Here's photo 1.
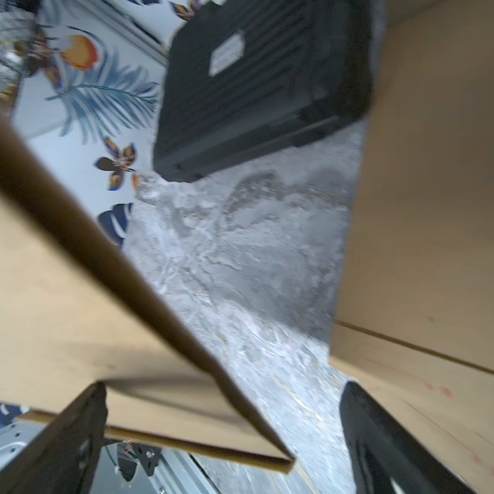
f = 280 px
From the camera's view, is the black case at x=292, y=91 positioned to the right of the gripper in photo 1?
Yes.
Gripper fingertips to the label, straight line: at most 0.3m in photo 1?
No.
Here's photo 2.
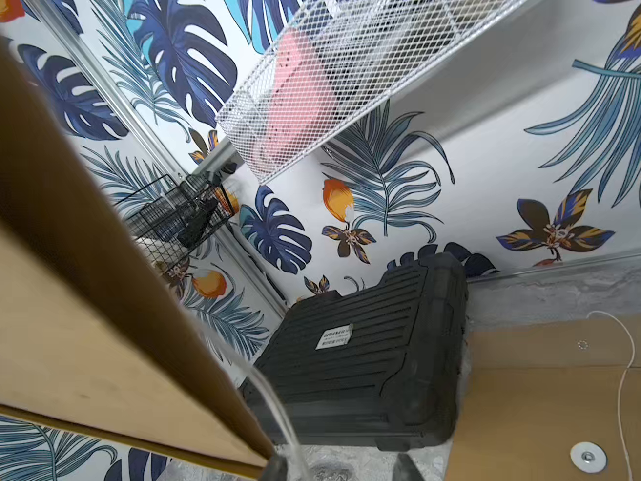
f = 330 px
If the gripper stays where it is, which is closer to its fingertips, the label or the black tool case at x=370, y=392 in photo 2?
The black tool case.
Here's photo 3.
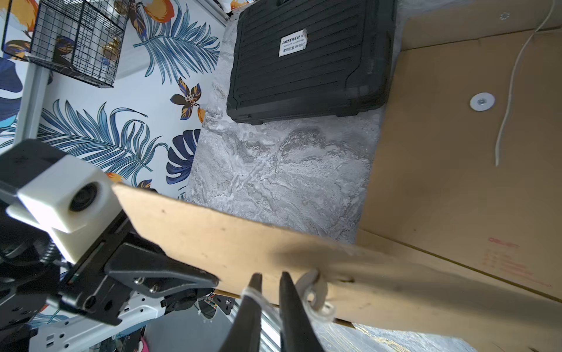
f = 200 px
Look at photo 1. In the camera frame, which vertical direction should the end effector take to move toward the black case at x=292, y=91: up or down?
Up.
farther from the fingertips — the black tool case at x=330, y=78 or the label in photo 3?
The label.
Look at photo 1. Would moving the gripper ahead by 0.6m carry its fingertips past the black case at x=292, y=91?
Yes.
